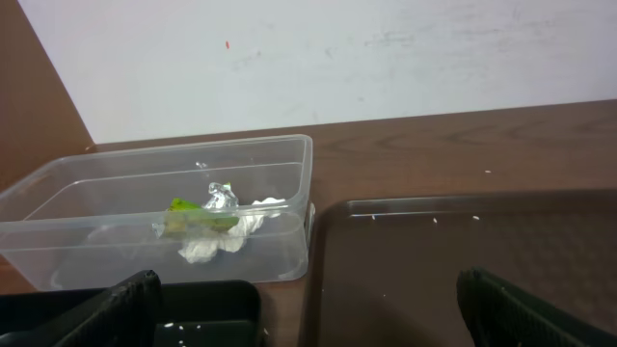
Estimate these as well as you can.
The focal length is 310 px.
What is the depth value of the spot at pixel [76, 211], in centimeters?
It's about 38.9 centimeters away.
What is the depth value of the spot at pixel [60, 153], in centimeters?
It's about 57.3 centimeters away.
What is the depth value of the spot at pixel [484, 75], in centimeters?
It's about 54.2 centimeters away.
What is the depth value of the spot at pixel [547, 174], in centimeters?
It's about 39.3 centimeters away.
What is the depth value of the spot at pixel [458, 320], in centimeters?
It's about 24.7 centimeters away.
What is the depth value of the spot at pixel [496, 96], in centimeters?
It's about 56.0 centimeters away.
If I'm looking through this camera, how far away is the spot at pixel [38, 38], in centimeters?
Approximately 54.1 centimeters.
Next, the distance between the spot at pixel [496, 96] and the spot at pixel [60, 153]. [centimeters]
I'd say 80.4 centimeters.
